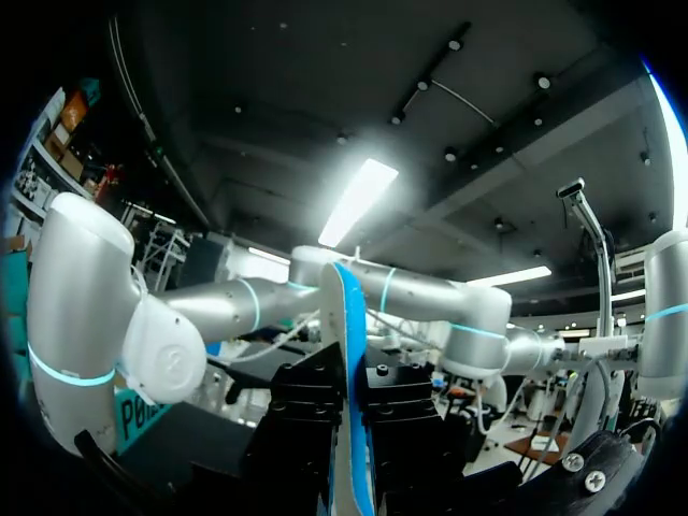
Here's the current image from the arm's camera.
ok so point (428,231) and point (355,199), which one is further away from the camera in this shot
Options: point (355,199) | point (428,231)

point (428,231)

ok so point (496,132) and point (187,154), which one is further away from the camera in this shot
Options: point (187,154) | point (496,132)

point (187,154)

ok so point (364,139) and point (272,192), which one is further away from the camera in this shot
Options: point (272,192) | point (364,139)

point (272,192)

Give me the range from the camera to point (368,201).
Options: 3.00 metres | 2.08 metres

2.08 metres

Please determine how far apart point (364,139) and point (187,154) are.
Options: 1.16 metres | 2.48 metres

2.48 metres

